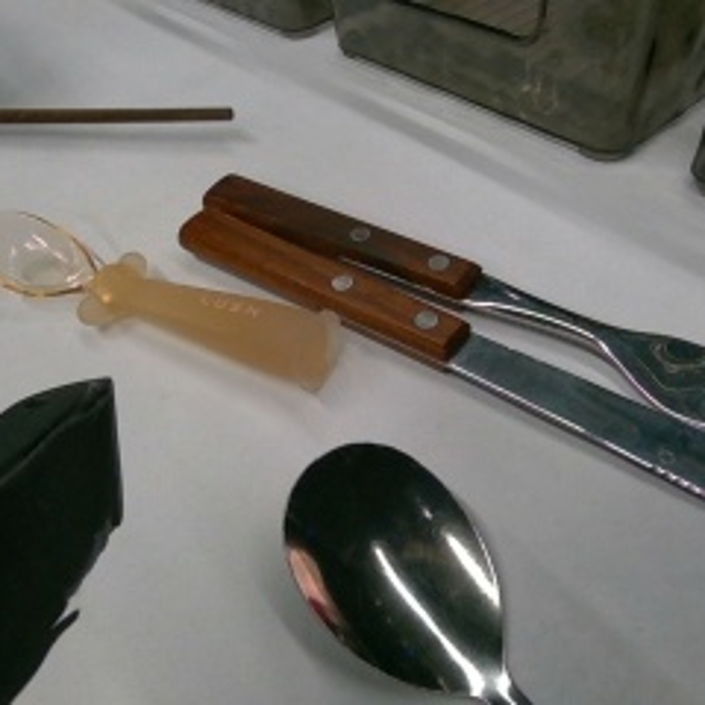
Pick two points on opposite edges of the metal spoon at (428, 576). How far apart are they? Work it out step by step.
True size: about 3.3 cm
Edges: (341, 639), (482, 538)
Apparent size = sqrt((482 - 341)^2 + (639 - 538)^2) = 173 px
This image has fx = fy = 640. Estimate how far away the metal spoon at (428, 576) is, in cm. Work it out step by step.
Depth = focal length * true size / apparent size = 640 * 3.3 / 173 = 12.2 cm
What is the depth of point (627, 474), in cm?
13.8
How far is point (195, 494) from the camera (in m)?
0.149
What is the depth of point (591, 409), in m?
0.147
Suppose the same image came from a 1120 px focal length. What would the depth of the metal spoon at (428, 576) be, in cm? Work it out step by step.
Depth = focal length * true size / apparent size = 1120 * 3.3 / 173 = 21.4 cm
